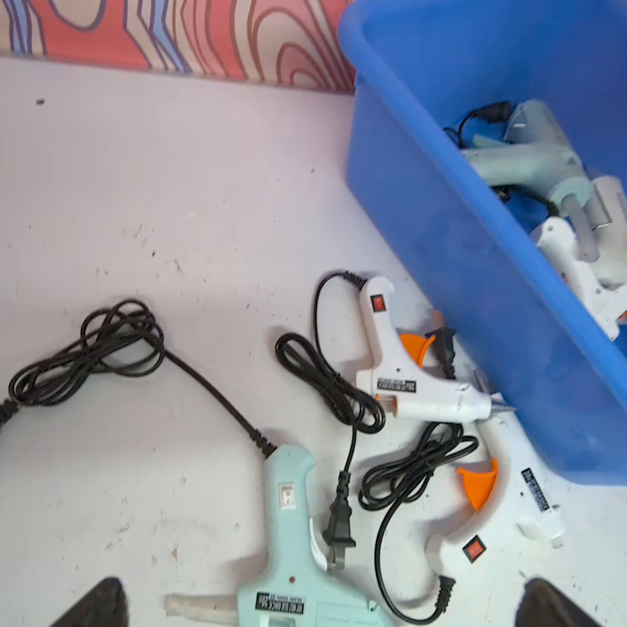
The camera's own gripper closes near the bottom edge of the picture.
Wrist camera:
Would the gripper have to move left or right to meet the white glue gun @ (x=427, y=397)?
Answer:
Right.
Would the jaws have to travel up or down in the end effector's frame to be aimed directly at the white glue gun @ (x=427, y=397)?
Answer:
You'd move down.
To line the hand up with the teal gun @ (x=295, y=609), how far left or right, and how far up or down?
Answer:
Left: 1 centimeter, down: 14 centimeters.
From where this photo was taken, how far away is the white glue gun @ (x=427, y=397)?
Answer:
31 centimeters.
